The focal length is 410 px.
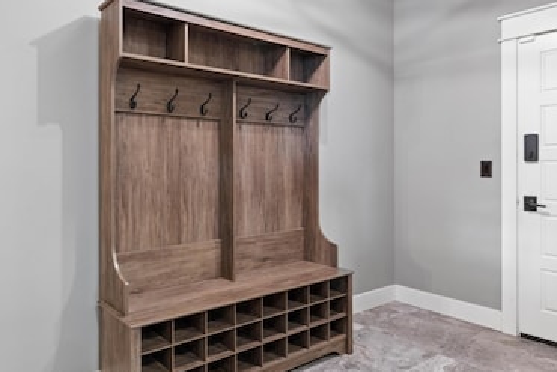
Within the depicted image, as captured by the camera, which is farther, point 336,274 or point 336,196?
point 336,196

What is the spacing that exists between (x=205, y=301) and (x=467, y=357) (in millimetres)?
1804

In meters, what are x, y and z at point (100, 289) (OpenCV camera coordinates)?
(-0.93, 0.54, 2.03)

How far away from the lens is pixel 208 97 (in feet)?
7.92

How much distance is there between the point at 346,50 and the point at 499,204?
1629mm

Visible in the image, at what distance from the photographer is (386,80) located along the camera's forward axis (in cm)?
390

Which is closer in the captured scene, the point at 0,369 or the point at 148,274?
the point at 0,369

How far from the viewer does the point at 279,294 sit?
8.10ft

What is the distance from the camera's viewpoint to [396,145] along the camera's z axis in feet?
13.1

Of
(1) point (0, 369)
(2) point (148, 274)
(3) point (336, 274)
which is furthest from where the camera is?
(3) point (336, 274)

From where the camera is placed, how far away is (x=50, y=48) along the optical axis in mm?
1819

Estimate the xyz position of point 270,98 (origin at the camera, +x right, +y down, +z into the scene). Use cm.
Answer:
(-8, -59, 279)

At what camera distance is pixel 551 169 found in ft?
10.5

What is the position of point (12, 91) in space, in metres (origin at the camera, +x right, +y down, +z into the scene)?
(-1.22, -0.44, 1.71)

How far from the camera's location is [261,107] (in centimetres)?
274

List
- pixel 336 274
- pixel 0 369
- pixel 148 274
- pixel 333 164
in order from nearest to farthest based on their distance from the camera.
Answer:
pixel 0 369 < pixel 148 274 < pixel 336 274 < pixel 333 164

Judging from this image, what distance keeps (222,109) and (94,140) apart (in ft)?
2.66

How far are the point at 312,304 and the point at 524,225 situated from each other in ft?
5.73

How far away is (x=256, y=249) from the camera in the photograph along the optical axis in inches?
107

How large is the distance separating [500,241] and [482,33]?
157 centimetres

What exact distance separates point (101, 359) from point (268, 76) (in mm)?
1922

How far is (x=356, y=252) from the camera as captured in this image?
11.8 feet

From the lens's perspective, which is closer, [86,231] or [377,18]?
[86,231]
